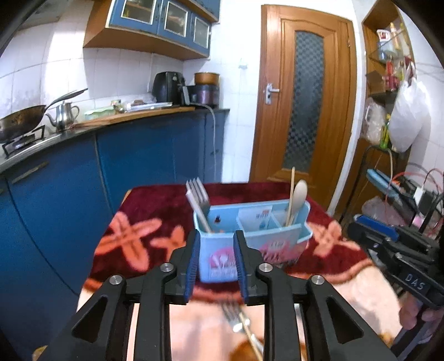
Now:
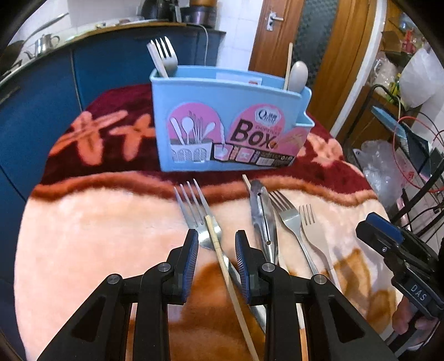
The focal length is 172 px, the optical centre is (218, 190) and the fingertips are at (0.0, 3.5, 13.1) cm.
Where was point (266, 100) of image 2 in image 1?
[275, 237]
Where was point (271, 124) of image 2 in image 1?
[279, 248]
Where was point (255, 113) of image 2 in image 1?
[268, 245]
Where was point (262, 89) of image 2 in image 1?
[273, 232]
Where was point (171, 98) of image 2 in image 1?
[213, 246]
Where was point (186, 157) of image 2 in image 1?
[221, 274]
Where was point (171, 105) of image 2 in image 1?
[213, 249]
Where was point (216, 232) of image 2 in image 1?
[246, 323]
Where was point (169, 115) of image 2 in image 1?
[211, 254]
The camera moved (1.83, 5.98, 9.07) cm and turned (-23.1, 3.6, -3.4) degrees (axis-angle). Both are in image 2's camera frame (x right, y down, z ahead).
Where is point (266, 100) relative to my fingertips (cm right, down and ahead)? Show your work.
Same point in image 1: (275, 237)
Lens distortion: too large to triangulate
Depth by eye ≈ 13.9 cm
Right of the camera ≈ 4.4 cm
Down from the camera ≈ -8.3 cm
From the fingertips = (right, down, depth) − fingertips = (4.4, -8.3, 13.9) − (0.0, 3.5, 13.1) = (4.4, -11.8, 0.8) cm
Would closing now pinch that exact spot? no
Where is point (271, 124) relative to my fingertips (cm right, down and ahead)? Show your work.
Same point in image 1: (279, 248)
Lens distortion: too large to triangulate
Depth by eye ≈ 16.3 cm
Right of the camera ≈ 5.5 cm
Down from the camera ≈ -6.8 cm
From the fingertips = (right, down, depth) − fingertips = (5.5, -6.8, 16.3) − (0.0, 3.5, 13.1) = (5.5, -10.3, 3.2) cm
Would closing now pinch that exact spot? no
